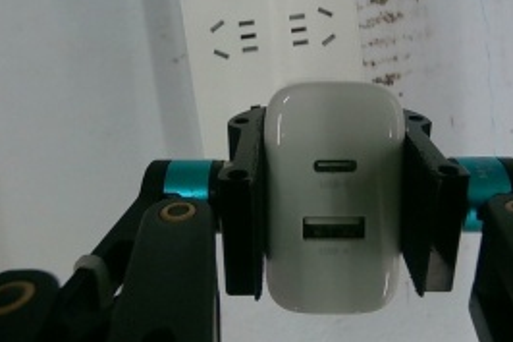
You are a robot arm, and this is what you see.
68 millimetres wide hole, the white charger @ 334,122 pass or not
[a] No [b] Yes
[b]
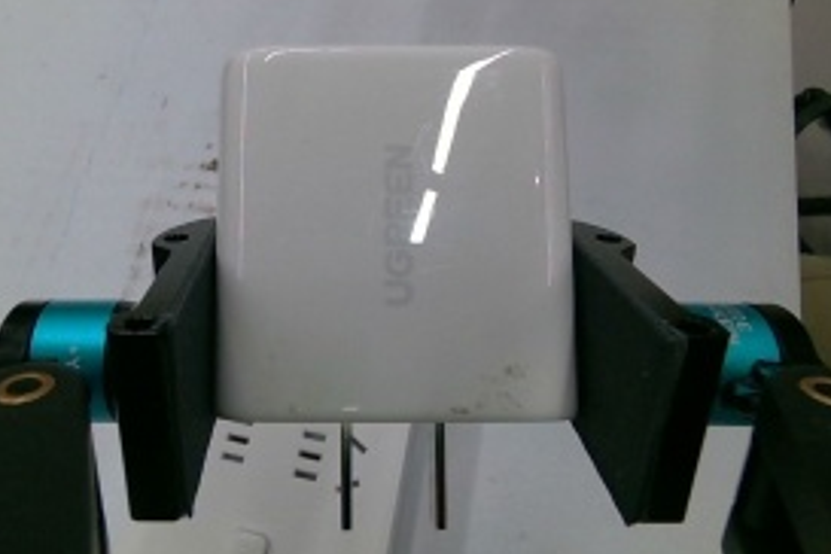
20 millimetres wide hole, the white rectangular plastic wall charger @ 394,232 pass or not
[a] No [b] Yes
[a]
